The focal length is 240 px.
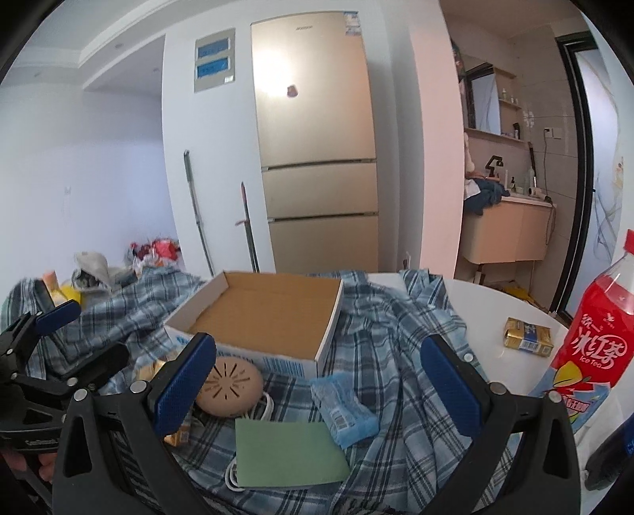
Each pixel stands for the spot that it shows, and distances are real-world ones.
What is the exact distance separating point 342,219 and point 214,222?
106.9 centimetres

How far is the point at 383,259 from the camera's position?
5.816 feet

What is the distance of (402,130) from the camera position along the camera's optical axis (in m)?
1.279

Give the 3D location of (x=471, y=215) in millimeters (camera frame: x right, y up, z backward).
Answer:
(877, 279, -1154)

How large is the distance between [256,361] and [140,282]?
37.5cm

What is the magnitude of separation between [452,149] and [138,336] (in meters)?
1.398

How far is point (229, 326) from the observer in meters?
0.367

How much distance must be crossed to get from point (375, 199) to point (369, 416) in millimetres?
1008

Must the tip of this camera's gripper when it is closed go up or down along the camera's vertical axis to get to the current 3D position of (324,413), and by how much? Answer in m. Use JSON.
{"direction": "down", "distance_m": 0.109}

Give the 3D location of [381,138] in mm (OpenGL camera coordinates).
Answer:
(432, 838, -1423)

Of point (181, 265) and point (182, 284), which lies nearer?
point (182, 284)

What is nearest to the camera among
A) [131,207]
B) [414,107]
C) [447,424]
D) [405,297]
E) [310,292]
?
[447,424]

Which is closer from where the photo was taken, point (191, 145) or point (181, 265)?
point (191, 145)

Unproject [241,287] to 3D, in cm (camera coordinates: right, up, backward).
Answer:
(-14.8, -4.5, -46.6)

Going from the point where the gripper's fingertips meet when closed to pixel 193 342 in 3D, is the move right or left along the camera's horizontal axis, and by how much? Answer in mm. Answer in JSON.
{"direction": "left", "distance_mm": 55}

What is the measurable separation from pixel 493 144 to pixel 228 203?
2.026m

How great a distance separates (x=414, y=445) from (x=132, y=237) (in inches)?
136.27

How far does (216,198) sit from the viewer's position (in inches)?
64.04

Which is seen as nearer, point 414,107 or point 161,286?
point 161,286

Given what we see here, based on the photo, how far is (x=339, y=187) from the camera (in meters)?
1.059

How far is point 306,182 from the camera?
1060mm

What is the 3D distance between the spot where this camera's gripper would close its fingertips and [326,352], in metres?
0.179

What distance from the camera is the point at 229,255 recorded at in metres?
1.806

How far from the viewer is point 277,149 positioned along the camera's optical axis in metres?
1.003

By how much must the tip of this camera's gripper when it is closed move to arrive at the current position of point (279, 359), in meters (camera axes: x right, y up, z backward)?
(-0.043, -0.071, -0.130)

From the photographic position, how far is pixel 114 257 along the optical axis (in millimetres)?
2213

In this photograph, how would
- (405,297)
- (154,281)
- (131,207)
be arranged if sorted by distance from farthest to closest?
(131,207) → (154,281) → (405,297)
